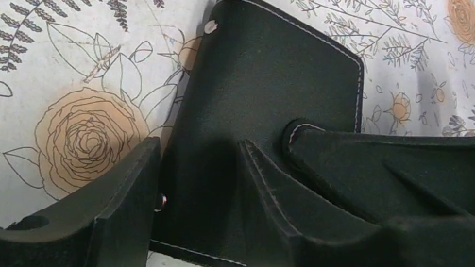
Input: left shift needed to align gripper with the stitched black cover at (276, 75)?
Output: nope
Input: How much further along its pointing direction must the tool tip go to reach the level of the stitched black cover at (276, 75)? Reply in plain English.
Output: 0.032 metres forward.
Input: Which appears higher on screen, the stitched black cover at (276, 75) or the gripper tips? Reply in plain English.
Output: The stitched black cover at (276, 75) is higher in the frame.
